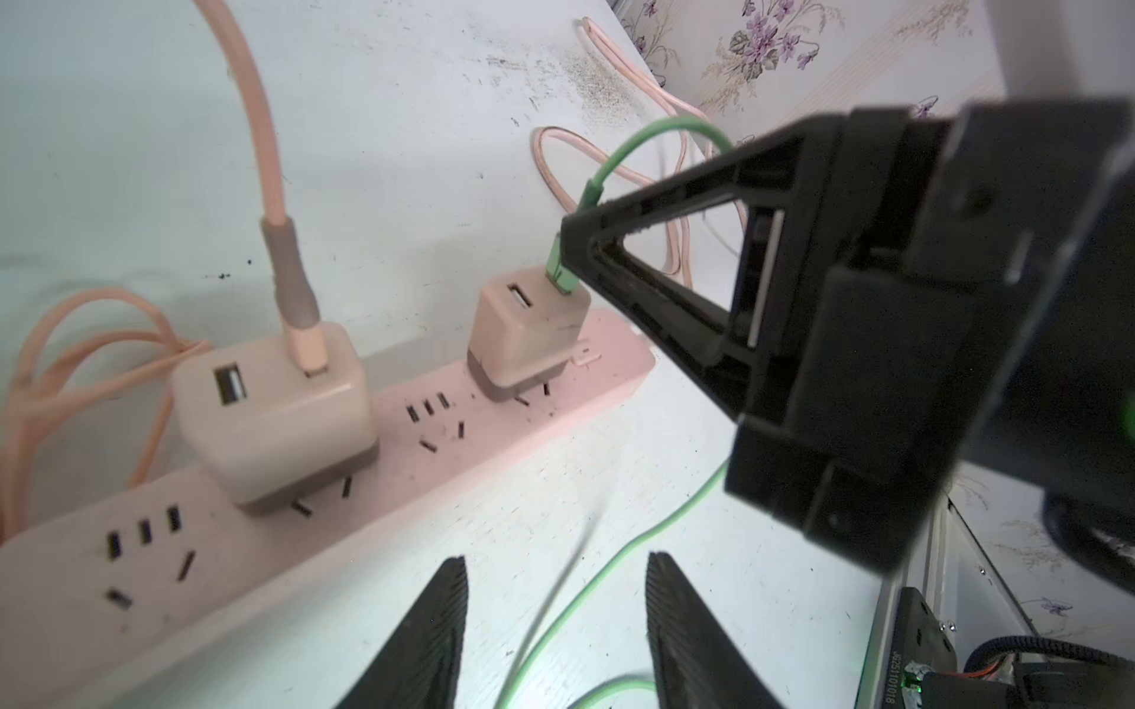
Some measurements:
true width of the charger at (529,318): 1.8 inches
